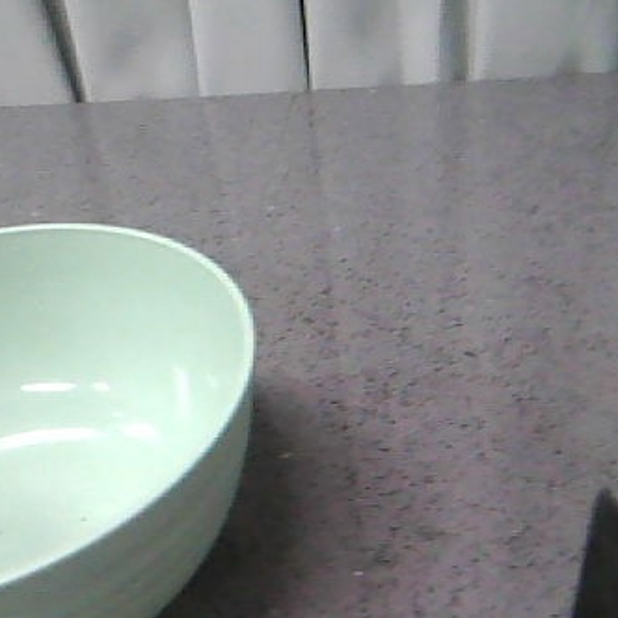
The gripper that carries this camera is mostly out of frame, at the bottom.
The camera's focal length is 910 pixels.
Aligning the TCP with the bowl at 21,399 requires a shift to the left.
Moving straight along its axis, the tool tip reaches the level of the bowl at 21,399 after twenty-seven centimetres.
